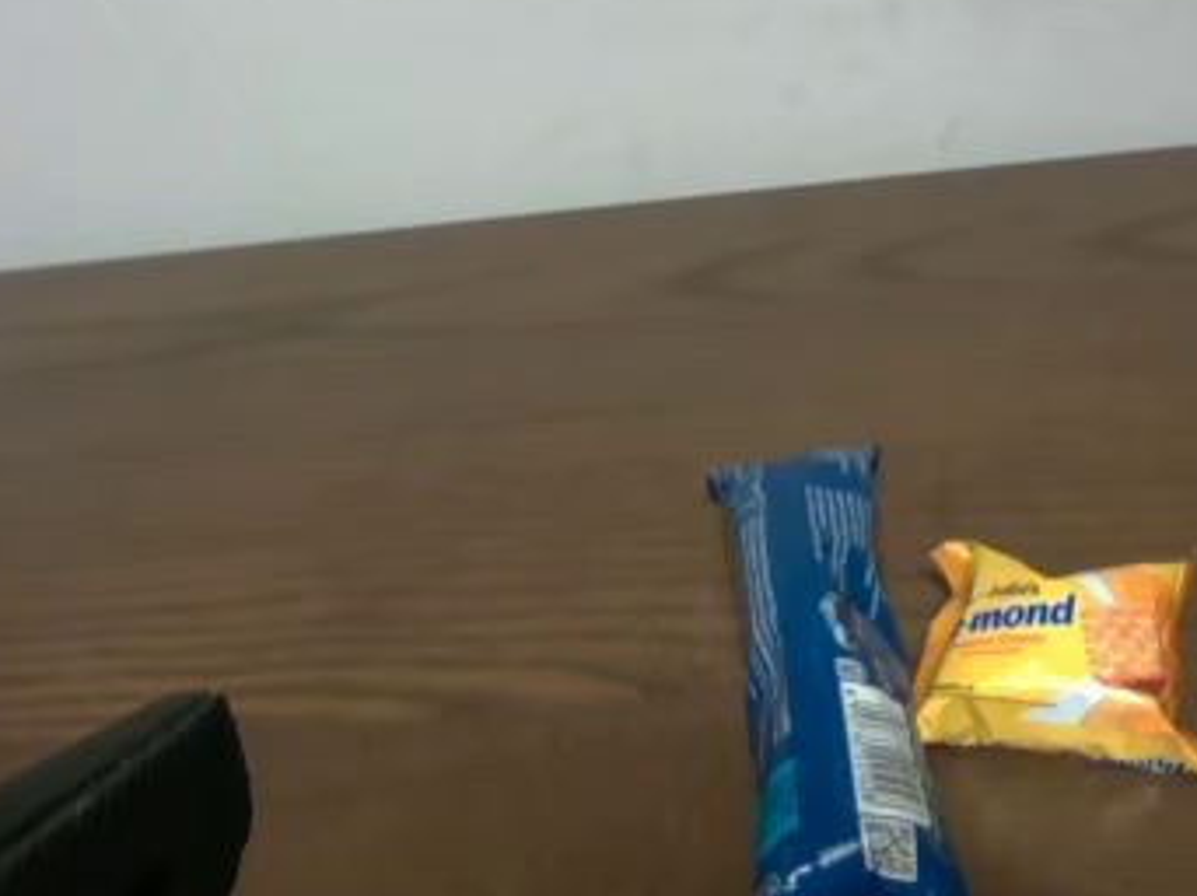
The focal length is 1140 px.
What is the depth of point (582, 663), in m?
0.331
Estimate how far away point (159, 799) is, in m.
0.083
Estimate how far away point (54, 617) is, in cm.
37.3
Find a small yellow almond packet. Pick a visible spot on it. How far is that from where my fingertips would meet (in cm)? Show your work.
Where the fingertips would meet: pixel (746, 759), depth ≈ 9.5 cm
Small yellow almond packet: pixel (1048, 656), depth ≈ 27.9 cm
Ahead = object depth - fingertip depth = 27.9 - 9.5 = 18.4 cm
Right of the fingertips ≈ 7.2 cm
Down from the fingertips ≈ 4.0 cm
Straight-line distance = √(ahead² + right² + down²) = √(18.4² + 7.2² + 4.0²) = 20.2 cm
